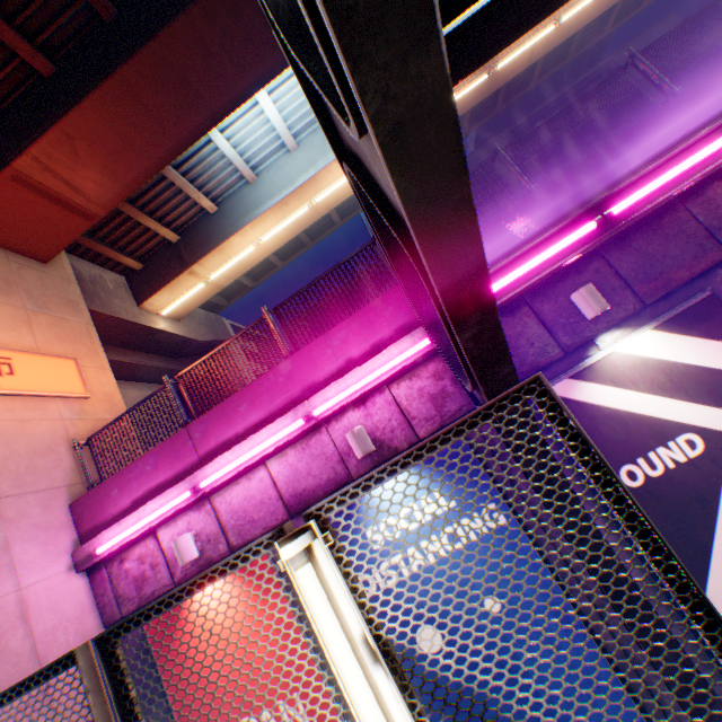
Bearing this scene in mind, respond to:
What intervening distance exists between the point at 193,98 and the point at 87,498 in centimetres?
882

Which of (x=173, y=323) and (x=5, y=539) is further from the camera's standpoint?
(x=173, y=323)

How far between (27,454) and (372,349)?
6.82m

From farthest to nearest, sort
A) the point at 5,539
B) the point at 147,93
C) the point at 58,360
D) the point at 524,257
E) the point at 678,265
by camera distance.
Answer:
the point at 58,360 → the point at 147,93 → the point at 5,539 → the point at 678,265 → the point at 524,257

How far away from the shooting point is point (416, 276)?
3730mm

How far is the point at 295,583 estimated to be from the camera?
1.53m

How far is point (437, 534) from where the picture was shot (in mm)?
5090

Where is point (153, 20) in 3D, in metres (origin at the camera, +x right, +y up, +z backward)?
(-4.09, 6.72, -7.14)

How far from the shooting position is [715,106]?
5105mm

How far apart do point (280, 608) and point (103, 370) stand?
25.3 feet

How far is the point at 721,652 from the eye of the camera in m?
1.20

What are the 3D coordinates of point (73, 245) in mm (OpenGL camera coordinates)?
(-9221, 3714, -11594)

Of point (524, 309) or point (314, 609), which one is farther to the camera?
point (524, 309)

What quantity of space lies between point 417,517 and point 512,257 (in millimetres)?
3740

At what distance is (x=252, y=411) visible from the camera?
20.5ft

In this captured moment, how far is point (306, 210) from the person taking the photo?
43.1 feet

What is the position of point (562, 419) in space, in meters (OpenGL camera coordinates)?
(0.80, -0.23, -1.43)

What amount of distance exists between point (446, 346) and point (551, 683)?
441cm

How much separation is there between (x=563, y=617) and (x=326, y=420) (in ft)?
13.4

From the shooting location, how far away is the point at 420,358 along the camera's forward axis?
18.2ft

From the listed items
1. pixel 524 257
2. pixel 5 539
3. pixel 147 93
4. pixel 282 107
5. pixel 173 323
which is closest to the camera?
pixel 524 257

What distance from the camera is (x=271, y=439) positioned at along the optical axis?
571cm

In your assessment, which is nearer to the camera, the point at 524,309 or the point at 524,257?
the point at 524,257
